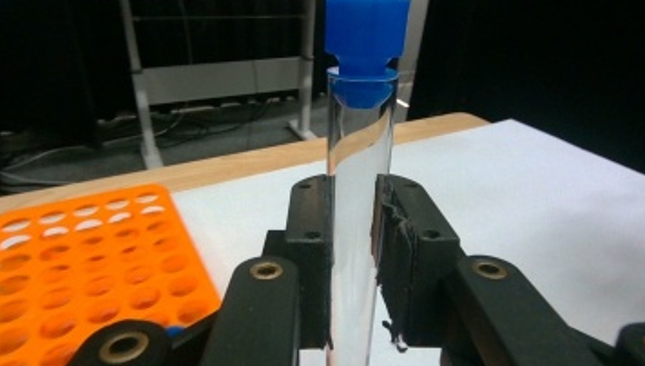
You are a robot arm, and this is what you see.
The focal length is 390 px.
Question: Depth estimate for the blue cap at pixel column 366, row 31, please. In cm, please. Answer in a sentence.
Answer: The depth of the blue cap at pixel column 366, row 31 is 6.3 centimetres.

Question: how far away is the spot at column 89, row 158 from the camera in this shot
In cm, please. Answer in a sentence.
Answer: From the lens, the spot at column 89, row 158 is about 170.3 centimetres away.

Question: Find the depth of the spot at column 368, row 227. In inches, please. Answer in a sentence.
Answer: The camera sees the spot at column 368, row 227 at a depth of 3.3 inches.

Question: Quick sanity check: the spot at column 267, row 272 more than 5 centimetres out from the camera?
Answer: yes

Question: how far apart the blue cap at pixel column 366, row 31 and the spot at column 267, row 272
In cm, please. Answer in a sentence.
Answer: The straight-line distance between the blue cap at pixel column 366, row 31 and the spot at column 267, row 272 is 4.5 centimetres.

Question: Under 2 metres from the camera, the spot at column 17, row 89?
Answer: yes

